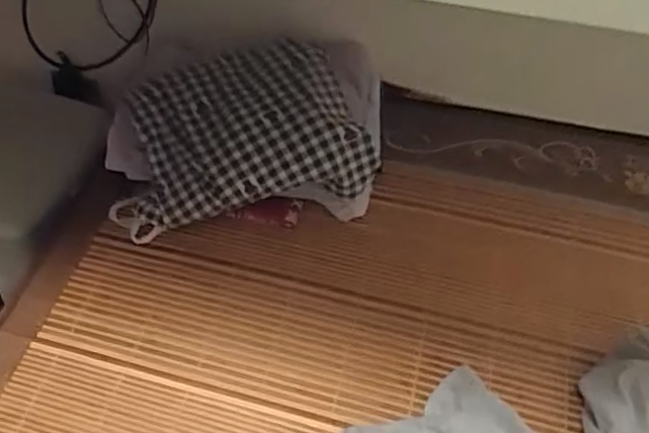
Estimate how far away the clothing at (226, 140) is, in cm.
73.0
